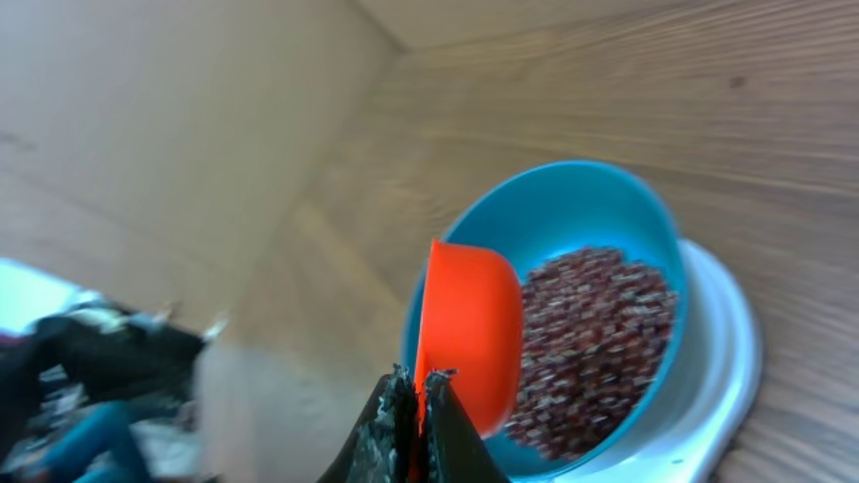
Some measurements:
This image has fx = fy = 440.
1. How much approach distance remains between the fingertips and the bowl located at (571, 205), in millimeters? Format: JSON
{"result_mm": 175}
2. From the jaws, how far left or right is the bowl located at (571, 205), in millimeters? Format: JSON Use signs: + is left.
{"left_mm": -86}
